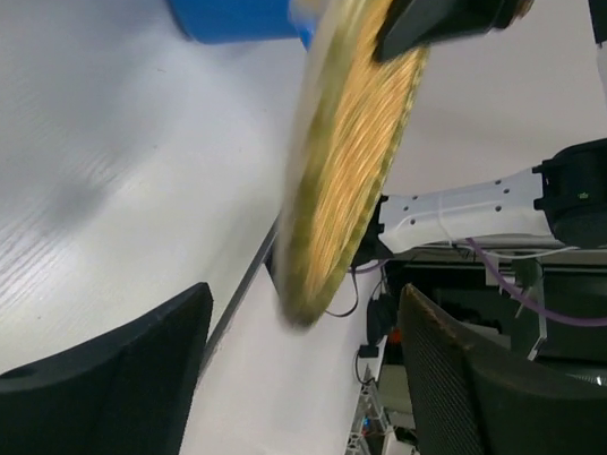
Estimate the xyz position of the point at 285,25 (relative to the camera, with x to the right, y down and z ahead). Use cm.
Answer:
(-1.5, -17.0, 37.9)

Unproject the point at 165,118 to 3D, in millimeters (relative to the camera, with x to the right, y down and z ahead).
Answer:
(-128, -102, 423)

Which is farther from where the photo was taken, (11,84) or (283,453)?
(283,453)

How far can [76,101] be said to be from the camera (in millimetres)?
336

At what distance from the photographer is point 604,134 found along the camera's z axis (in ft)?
2.312

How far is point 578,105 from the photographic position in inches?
27.05

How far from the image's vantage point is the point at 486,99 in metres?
0.728

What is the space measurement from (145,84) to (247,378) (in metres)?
0.342

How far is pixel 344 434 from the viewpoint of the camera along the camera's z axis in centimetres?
84.7

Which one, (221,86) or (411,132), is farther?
(411,132)

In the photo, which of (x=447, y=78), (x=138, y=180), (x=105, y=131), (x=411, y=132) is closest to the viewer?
(x=105, y=131)

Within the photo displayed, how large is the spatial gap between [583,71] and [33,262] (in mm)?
743

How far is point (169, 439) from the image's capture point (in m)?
0.109

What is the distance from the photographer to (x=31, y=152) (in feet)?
0.997

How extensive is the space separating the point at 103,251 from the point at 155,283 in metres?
0.064

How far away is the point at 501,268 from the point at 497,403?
106.7cm

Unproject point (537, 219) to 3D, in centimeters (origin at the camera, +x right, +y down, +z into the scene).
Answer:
(24.4, -0.9, 45.3)

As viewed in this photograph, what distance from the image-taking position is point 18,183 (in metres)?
0.295

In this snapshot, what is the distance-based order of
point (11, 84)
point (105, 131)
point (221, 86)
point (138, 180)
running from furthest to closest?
1. point (221, 86)
2. point (138, 180)
3. point (105, 131)
4. point (11, 84)

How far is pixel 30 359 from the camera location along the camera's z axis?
0.979 ft

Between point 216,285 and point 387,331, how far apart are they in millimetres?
649

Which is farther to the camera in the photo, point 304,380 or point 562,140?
point 562,140

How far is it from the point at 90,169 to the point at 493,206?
396 millimetres
